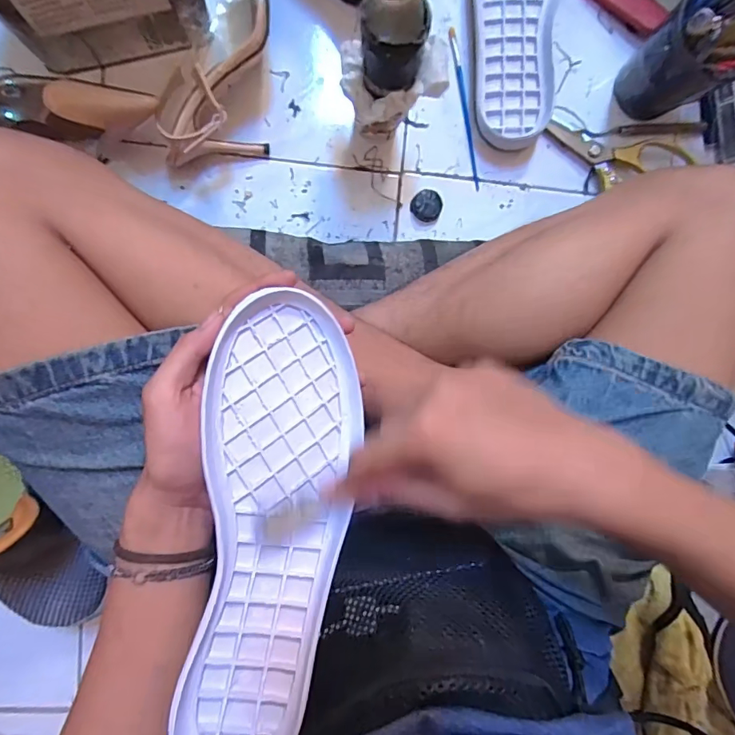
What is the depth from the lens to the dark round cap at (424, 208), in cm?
47.8
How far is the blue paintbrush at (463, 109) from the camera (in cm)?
47.5
